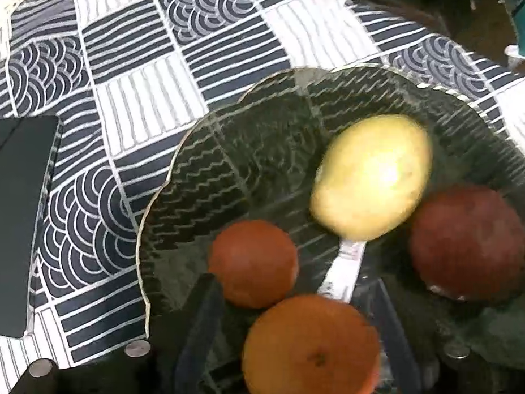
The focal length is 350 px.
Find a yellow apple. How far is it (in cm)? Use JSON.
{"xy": [370, 175], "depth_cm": 17.0}
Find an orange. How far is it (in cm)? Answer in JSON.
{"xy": [309, 359], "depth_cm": 13.4}
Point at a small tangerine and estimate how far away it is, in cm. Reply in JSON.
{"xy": [253, 272], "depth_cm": 16.3}
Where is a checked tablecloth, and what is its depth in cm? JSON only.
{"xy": [140, 48], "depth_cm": 24.0}
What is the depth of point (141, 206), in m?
0.20
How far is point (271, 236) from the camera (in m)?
0.17
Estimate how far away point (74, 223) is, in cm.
18.6
